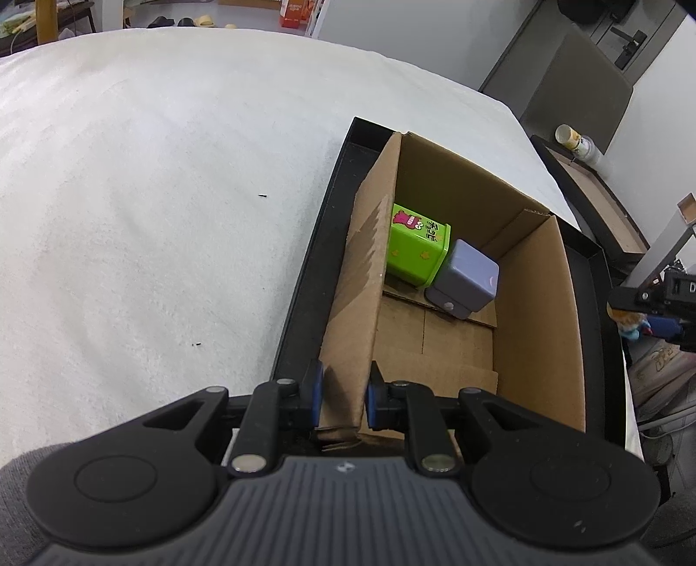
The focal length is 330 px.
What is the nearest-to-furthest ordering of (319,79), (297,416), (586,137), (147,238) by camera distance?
(297,416) < (147,238) < (319,79) < (586,137)

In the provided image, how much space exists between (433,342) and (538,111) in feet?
2.64

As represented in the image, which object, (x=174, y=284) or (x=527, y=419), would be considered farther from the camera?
(x=174, y=284)

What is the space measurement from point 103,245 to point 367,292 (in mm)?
204

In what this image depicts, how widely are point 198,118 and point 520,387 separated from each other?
1.317 ft

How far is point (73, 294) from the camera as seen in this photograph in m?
0.17

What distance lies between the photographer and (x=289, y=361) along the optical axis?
200 mm

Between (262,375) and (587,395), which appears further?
(587,395)

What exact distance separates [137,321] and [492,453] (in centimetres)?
21.2

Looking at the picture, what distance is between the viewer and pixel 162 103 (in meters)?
0.30

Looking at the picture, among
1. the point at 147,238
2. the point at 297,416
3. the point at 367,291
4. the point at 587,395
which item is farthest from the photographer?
the point at 587,395

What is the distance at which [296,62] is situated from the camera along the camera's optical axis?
0.42 m

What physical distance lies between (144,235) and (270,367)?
0.462 feet

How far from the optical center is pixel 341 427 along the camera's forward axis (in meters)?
0.12

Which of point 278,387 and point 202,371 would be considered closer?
point 278,387

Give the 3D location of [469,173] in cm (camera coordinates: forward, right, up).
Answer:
(21.3, 9.1, 8.6)

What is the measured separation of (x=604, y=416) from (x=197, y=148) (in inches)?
21.79

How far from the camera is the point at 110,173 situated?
0.23 m

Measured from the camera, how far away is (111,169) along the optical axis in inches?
9.08

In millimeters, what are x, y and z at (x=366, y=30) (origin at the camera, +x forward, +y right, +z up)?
(1169, 106, 1232)

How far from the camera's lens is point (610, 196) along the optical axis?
711mm

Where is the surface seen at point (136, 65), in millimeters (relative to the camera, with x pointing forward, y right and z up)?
(328, -319, 345)

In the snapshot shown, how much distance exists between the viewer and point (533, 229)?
9.37 inches
